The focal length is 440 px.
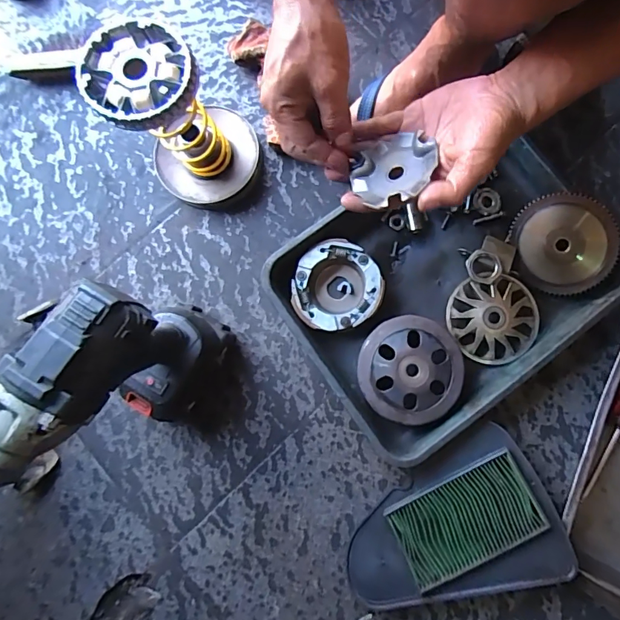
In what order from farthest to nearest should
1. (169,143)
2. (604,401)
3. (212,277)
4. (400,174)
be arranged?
(212,277)
(169,143)
(604,401)
(400,174)

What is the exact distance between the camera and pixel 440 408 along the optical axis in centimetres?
47.8

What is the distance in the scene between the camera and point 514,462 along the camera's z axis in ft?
1.495

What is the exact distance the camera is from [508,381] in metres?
0.468

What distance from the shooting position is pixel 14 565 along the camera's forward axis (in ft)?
1.827

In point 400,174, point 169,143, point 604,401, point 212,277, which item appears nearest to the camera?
point 400,174

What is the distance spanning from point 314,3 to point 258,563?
0.545 meters

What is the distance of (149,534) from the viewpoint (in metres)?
0.540

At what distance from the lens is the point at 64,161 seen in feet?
1.937

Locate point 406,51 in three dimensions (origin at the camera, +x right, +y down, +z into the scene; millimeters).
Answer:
(132, -352, 549)

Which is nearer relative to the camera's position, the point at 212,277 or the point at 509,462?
the point at 509,462

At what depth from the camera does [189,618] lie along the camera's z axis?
0.528 meters

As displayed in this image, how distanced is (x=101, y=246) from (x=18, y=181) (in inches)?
5.63

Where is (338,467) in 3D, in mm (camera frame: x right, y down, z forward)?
(36, 174, 523)

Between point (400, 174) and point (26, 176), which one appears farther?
point (26, 176)

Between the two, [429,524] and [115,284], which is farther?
[115,284]

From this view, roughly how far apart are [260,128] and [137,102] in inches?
8.07

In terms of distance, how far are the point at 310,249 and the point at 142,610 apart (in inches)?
16.79

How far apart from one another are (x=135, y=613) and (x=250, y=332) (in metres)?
0.314

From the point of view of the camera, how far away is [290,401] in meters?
0.534

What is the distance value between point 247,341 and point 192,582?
25.9 centimetres

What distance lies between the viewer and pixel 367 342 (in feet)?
1.631

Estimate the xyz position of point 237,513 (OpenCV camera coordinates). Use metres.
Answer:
(-0.075, 0.220, 0.531)
